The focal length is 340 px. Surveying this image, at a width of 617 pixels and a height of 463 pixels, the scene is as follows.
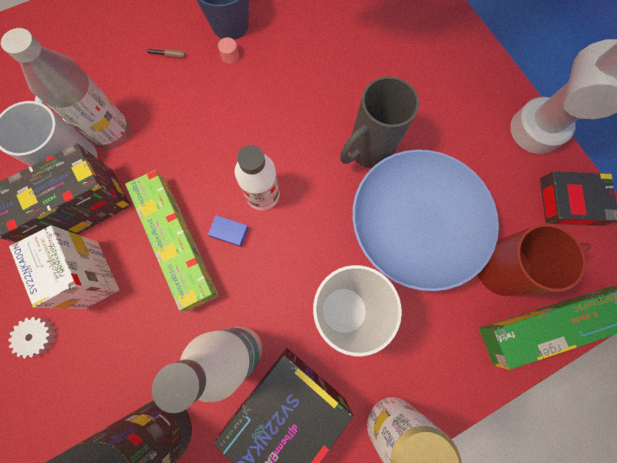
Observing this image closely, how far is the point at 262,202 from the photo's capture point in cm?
45.7

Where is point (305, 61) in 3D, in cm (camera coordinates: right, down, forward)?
(-0.6, -27.3, 55.0)

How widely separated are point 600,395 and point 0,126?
5.315 ft

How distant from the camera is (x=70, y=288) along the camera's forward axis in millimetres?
371

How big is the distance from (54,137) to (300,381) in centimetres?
41.1

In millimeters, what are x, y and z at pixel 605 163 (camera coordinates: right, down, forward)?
(505, -115, 581)

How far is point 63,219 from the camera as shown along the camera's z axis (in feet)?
1.407

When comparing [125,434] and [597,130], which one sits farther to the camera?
[597,130]

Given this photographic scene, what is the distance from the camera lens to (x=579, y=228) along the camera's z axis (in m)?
0.492

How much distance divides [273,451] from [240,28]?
1.898 feet

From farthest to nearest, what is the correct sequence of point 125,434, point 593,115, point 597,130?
1. point 597,130
2. point 593,115
3. point 125,434

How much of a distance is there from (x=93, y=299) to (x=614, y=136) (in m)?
0.810

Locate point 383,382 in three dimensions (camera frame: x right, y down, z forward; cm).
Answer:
(9.6, 19.3, 43.9)

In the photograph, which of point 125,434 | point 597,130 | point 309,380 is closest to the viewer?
point 125,434

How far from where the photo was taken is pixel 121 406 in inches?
16.79

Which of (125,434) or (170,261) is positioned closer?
(125,434)

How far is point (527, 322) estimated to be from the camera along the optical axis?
42.3 centimetres

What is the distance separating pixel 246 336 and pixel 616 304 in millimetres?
459

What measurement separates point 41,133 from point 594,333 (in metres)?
0.770

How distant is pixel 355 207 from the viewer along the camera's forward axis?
444 millimetres

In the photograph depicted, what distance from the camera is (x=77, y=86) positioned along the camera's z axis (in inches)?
15.57

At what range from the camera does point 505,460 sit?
1051mm

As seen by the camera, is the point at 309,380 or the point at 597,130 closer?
the point at 309,380
